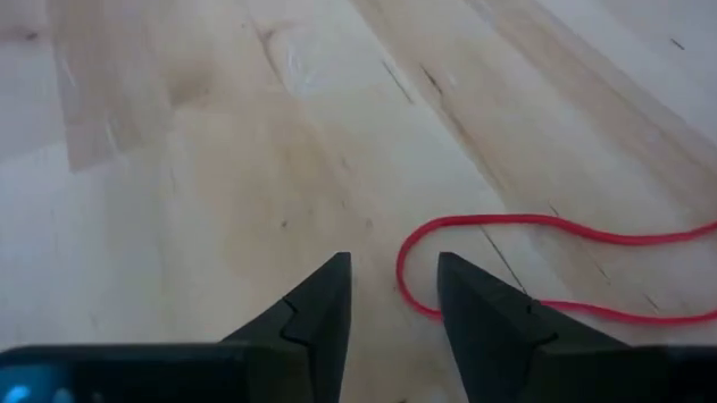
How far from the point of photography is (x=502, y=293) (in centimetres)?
7.7

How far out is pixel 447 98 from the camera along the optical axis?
0.459ft

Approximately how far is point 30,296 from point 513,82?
0.607 feet

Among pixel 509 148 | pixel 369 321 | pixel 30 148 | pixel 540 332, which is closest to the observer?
pixel 540 332

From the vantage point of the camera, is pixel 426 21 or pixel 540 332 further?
pixel 426 21

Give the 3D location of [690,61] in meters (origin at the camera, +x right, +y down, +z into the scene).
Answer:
(0.125, -0.053, 0.137)

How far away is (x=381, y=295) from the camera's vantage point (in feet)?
0.360

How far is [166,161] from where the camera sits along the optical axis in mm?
139

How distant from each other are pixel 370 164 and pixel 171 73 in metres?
0.100

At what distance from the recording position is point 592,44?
14.5cm

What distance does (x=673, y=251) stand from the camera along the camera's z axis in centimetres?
10.7

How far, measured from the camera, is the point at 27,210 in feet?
0.443

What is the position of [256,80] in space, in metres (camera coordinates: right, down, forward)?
(-0.042, -0.050, 0.153)

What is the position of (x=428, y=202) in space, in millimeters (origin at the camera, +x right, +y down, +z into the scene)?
(23, 0, 122)

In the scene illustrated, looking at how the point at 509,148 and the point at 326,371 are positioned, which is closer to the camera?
the point at 326,371

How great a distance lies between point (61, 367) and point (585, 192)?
0.133 metres

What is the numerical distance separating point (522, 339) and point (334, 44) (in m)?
0.138

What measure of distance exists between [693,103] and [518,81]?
60 millimetres

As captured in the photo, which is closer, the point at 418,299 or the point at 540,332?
the point at 540,332

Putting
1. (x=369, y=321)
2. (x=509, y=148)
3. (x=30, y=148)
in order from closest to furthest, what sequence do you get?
(x=369, y=321) → (x=509, y=148) → (x=30, y=148)

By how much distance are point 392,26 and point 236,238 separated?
0.111 metres

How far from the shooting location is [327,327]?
68 millimetres

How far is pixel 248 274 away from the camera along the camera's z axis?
117 mm
